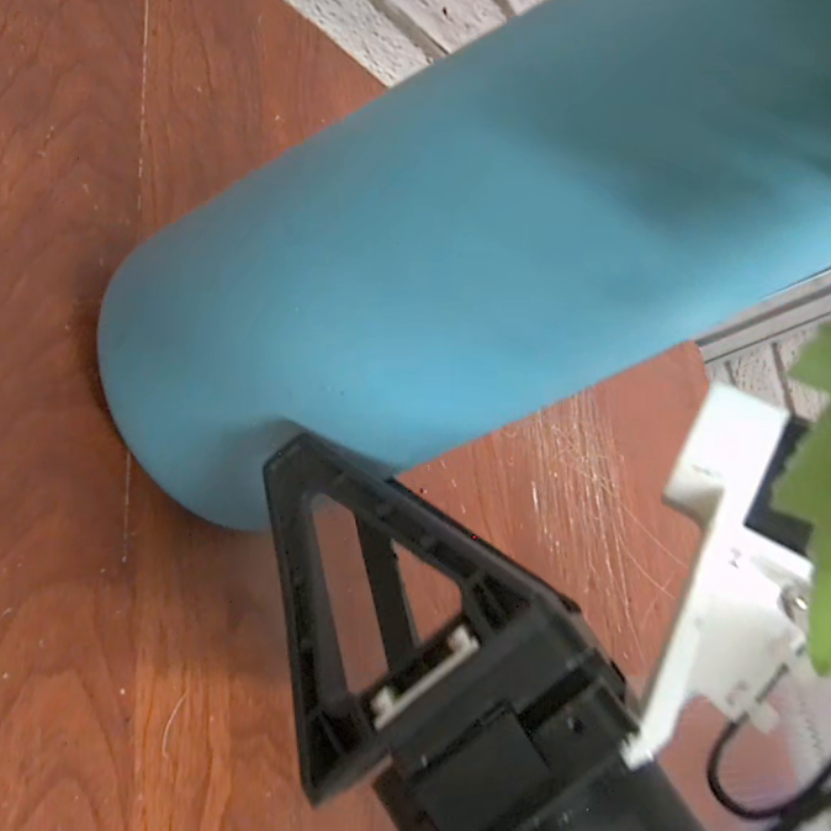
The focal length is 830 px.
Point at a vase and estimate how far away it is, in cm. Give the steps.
Position in the image: (497, 248)
Edge pixels: (430, 67), (595, 383)
Span in the image = sqrt((595 - 430)**2 + (383 - 67)**2) = 356 px
Actual span ~ 8.1 cm
Distance from the camera = focal length * actual span / span in the image = 830 * 8.1 / 356 = 18.9 cm
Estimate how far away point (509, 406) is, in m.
0.214
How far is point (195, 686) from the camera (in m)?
0.252
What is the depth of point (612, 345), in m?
0.199
